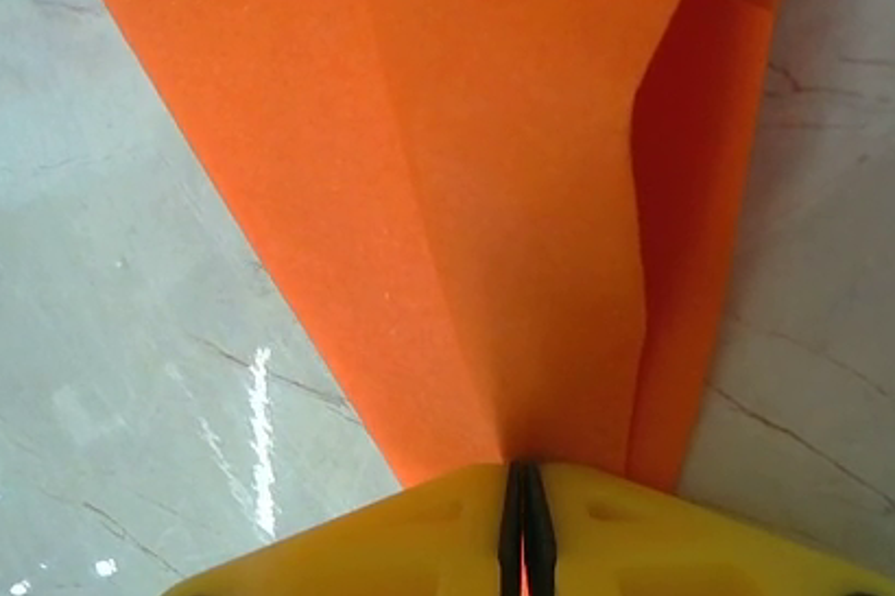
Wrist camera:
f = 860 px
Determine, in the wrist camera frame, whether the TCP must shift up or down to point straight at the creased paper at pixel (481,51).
To be aimed dead at the creased paper at pixel (481,51), I should move in my camera view up.
